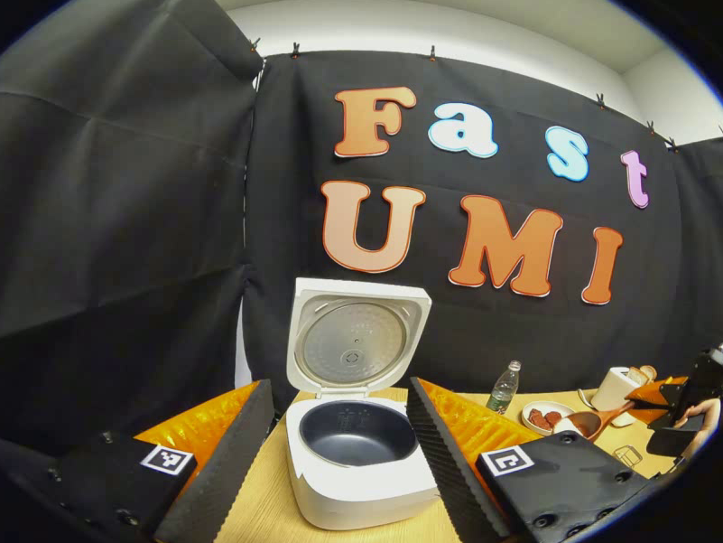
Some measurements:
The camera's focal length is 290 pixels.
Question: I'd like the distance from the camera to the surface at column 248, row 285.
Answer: I'd estimate 999 millimetres.

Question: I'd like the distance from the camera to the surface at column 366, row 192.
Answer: I'd estimate 889 millimetres.

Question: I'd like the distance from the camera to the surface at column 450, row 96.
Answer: I'd estimate 812 millimetres.

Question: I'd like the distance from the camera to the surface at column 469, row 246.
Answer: I'd estimate 853 millimetres.

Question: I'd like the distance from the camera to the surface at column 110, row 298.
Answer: I'd estimate 404 millimetres.

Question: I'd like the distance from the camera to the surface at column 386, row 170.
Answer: I'd estimate 871 millimetres.

